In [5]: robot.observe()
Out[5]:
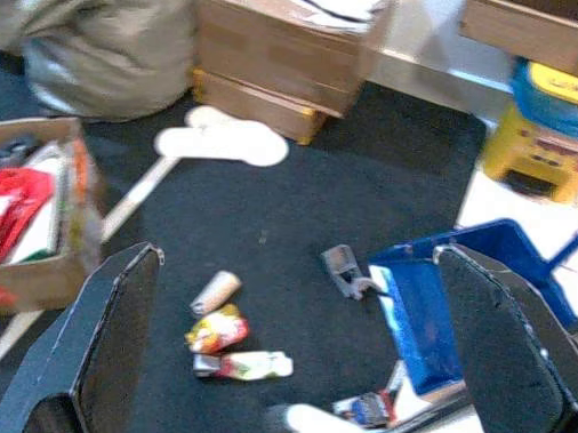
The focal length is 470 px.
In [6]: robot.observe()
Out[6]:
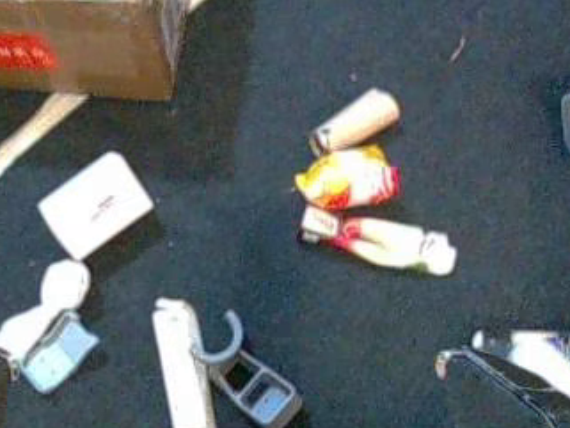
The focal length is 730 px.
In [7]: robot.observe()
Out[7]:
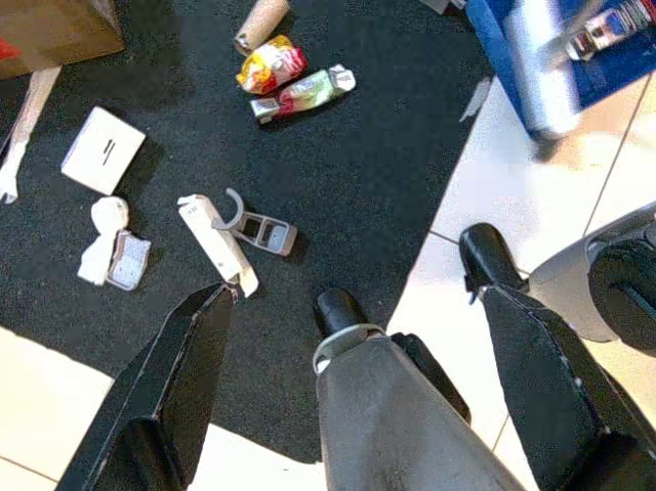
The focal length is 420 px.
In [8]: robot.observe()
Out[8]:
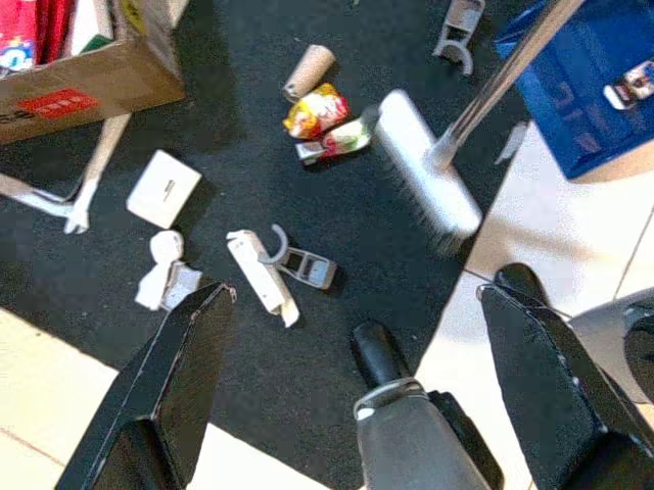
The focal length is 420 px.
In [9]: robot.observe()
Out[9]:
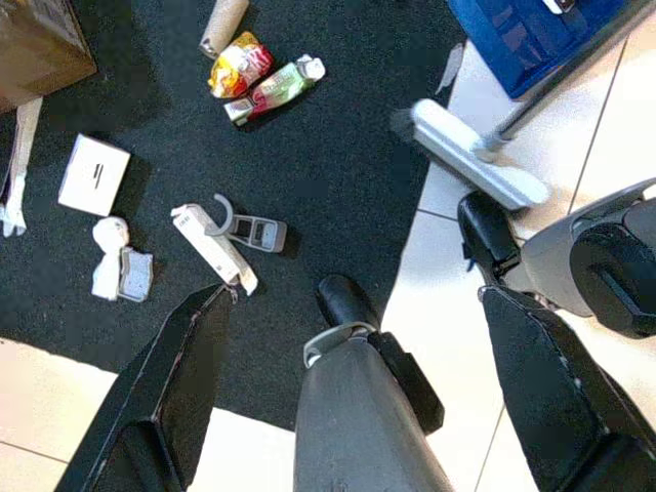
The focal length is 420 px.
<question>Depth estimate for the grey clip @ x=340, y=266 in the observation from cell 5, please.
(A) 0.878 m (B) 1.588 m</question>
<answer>(A) 0.878 m</answer>
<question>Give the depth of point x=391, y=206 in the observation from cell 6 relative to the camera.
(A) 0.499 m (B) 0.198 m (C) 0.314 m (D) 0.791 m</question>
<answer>(D) 0.791 m</answer>
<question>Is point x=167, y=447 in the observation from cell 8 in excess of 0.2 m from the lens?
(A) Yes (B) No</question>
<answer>(B) No</answer>
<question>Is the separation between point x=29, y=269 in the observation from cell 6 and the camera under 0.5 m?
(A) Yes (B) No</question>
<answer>(B) No</answer>
